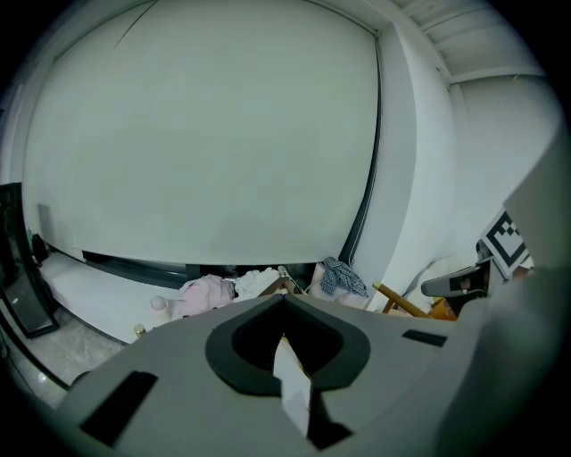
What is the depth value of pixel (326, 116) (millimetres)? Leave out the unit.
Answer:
506
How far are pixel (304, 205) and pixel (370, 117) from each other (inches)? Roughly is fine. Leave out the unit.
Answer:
27
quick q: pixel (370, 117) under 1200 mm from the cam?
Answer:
yep
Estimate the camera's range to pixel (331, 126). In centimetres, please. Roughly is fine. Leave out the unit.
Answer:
53
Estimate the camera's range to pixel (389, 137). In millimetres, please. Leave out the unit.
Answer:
548
